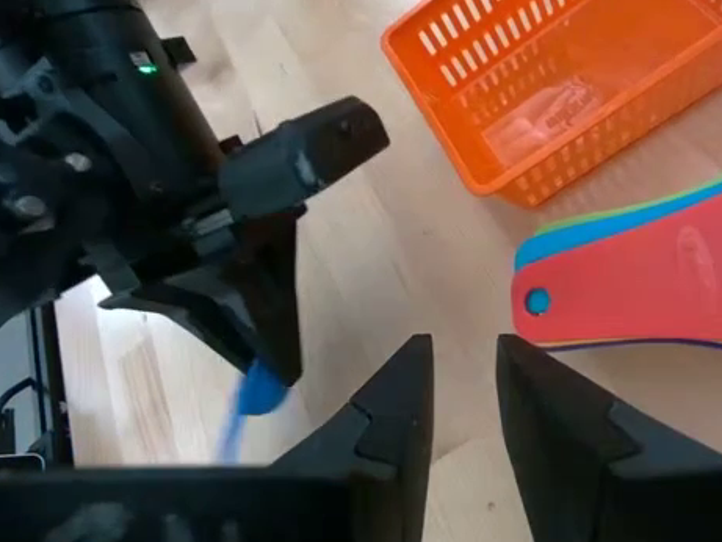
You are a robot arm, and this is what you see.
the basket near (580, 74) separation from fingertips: 20.8 centimetres.
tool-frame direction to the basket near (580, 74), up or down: Up.
